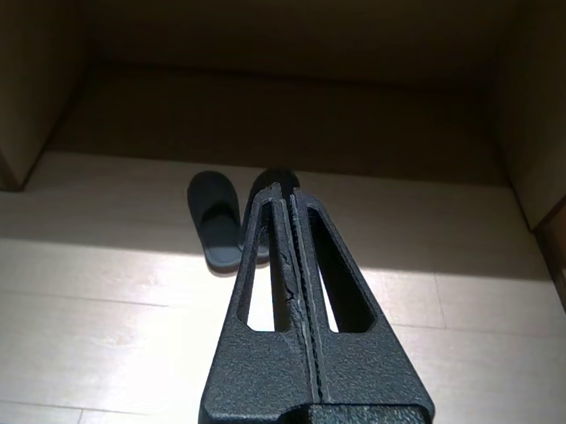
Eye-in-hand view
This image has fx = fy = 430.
What is the true 3D distance from the spot at <55, 4> to the spot at <441, 332>?
A) 113.2cm B) 212.9cm
A

The spot at <441, 332> and the spot at <55, 4>: which of them is farther from the lens?
A) the spot at <55, 4> B) the spot at <441, 332>
A

Checking: how far is the spot at <360, 208> from my camera right now?
A) 98.5cm B) 31.5cm C) 55.7cm
A

From where the camera sits, does the spot at <80, 136> lie nearer than the spot at <129, 367>?
A) Yes B) No
B

Is distance camera to the spot at <135, 29> smaller than 60cm?
A) No B) Yes
A

